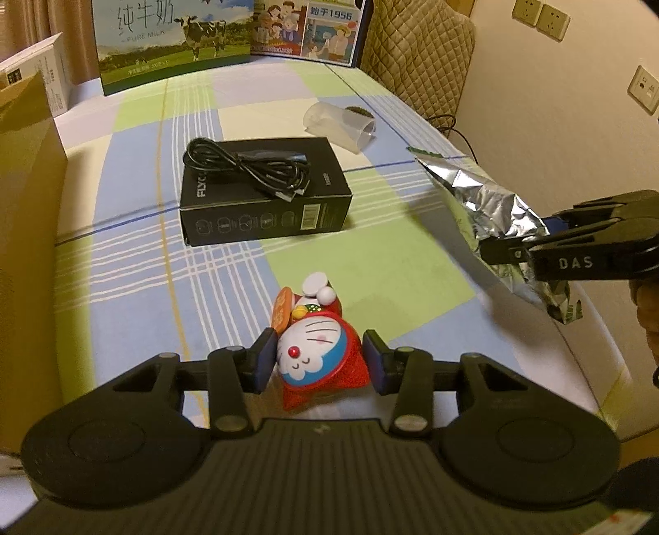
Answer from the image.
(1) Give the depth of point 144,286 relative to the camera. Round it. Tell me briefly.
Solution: Approximately 20 centimetres.
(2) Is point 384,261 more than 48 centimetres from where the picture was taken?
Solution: no
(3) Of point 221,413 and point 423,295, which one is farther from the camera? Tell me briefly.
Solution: Point 423,295 is farther.
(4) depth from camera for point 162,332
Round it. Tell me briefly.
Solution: Roughly 18 centimetres.
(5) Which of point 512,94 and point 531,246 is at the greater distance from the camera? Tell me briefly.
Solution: Point 512,94 is more distant.
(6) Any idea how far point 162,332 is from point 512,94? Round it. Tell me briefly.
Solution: About 95 centimetres, straight-line.
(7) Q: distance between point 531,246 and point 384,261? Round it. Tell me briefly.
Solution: Somewhere around 12 centimetres.
